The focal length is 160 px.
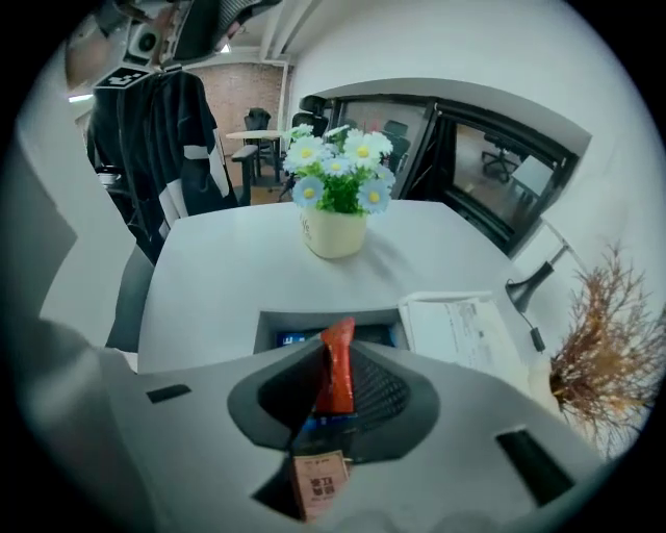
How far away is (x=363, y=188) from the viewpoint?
6.11 inches

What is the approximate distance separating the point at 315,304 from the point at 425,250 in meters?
0.28

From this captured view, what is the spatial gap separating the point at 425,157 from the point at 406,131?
1.027 ft

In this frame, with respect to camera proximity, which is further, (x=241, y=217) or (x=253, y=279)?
(x=241, y=217)

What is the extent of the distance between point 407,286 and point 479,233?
577 millimetres

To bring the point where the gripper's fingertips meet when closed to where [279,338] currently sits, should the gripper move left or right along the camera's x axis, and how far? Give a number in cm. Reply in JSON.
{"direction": "left", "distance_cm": 4.8}

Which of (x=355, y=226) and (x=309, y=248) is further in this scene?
(x=309, y=248)

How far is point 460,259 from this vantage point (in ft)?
1.09

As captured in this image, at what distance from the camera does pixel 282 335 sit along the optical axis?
0.469 feet

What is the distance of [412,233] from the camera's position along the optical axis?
0.37m

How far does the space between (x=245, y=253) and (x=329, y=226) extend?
0.14 metres

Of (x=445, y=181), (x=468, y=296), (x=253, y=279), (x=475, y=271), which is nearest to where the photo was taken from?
(x=468, y=296)

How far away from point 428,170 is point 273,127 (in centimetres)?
332.3

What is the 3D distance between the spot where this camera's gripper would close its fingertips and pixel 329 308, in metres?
0.09

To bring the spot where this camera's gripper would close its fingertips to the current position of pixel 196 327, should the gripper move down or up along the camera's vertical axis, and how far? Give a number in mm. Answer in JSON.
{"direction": "down", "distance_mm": 22}

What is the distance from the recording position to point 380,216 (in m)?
0.40

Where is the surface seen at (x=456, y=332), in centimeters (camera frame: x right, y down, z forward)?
(10.2, 5.9, 10.6)

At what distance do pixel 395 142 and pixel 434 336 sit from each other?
1633 millimetres

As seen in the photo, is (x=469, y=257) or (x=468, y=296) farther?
(x=469, y=257)

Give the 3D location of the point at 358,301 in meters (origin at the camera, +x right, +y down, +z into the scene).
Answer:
(0.032, 0.052, 0.209)

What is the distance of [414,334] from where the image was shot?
0.11 metres

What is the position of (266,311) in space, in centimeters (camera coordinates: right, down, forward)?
(-5.5, 4.0, 11.9)

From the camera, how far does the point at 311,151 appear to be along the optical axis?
0.13 m

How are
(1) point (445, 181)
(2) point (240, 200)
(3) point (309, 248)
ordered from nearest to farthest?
(3) point (309, 248) → (2) point (240, 200) → (1) point (445, 181)

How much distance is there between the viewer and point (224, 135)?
234.5cm

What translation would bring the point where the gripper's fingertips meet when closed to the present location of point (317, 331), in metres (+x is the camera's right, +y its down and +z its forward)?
(-0.010, 0.017, 0.045)

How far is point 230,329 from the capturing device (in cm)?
15.1
